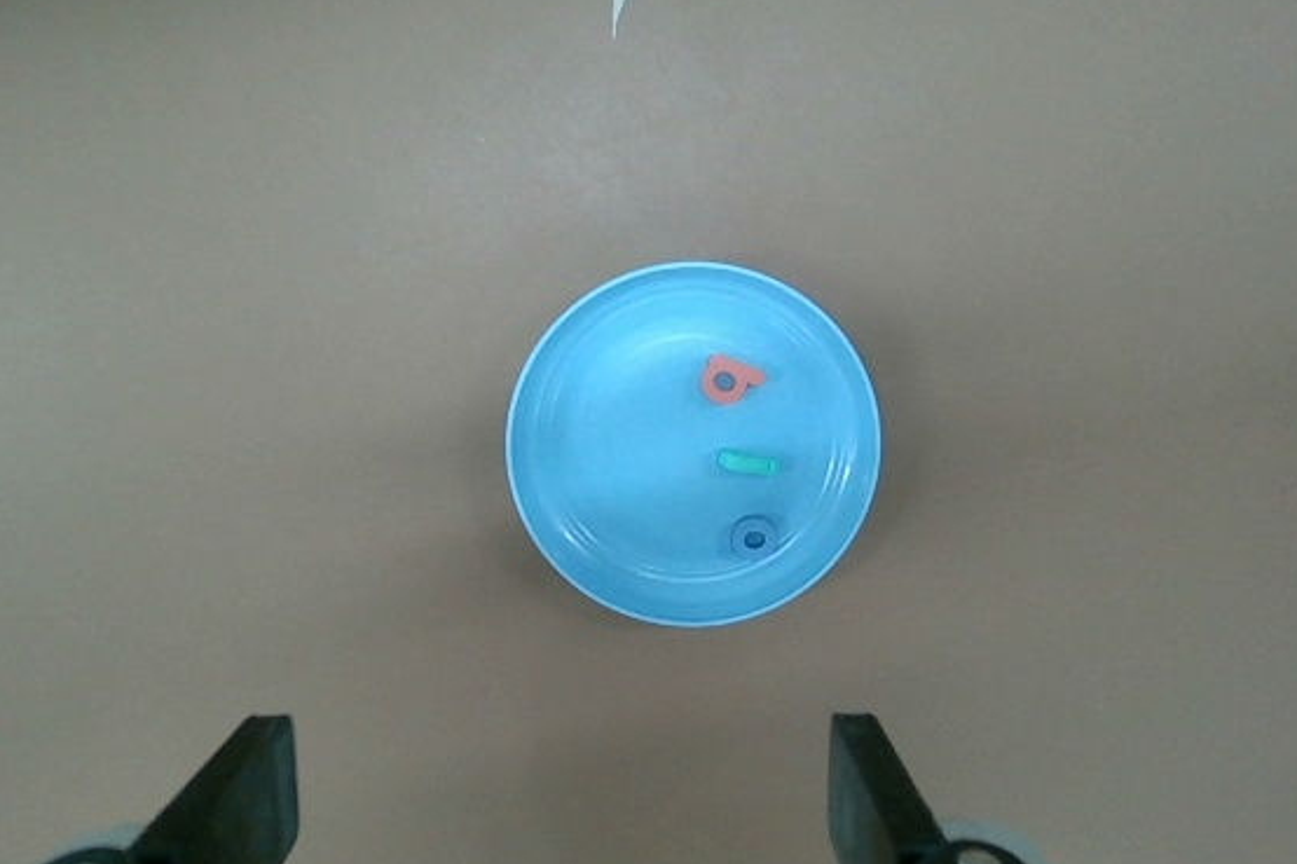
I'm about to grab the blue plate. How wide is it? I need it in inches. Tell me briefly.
7.8 inches

